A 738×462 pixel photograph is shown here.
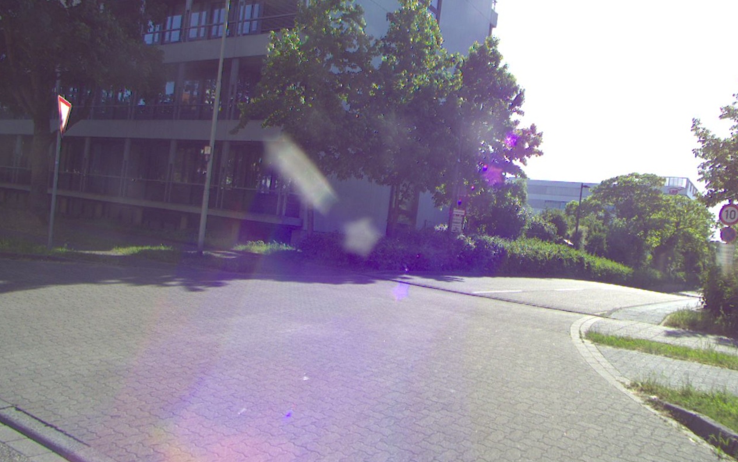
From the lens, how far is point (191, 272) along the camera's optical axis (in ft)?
39.5

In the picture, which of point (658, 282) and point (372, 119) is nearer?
point (372, 119)

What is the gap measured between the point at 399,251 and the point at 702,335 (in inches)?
339

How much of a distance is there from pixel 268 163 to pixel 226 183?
83.3 inches

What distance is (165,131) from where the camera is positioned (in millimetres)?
28727

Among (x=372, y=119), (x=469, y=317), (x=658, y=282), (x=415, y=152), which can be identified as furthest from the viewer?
(x=658, y=282)

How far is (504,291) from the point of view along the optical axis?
1513 centimetres

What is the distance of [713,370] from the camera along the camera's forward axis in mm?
6700

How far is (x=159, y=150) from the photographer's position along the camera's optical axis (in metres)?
31.5

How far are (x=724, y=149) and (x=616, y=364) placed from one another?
13.6 meters

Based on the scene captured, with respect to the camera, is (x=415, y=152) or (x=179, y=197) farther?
(x=179, y=197)

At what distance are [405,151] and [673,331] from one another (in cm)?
1107

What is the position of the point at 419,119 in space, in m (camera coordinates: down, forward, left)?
(-3.90, 20.89, -1.89)

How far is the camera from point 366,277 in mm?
14828

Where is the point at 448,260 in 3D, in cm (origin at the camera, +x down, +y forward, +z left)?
(94, 1858, -263)

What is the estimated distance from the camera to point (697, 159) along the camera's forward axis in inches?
710

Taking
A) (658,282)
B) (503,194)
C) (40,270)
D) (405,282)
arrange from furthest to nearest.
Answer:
(658,282) > (503,194) > (405,282) > (40,270)

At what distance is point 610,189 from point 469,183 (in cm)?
3547

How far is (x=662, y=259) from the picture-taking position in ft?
214

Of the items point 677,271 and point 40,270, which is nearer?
point 40,270

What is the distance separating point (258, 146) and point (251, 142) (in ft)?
4.50

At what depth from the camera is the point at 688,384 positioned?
18.5ft

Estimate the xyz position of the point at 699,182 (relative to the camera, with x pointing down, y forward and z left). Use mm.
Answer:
(-1684, 19287, -11683)
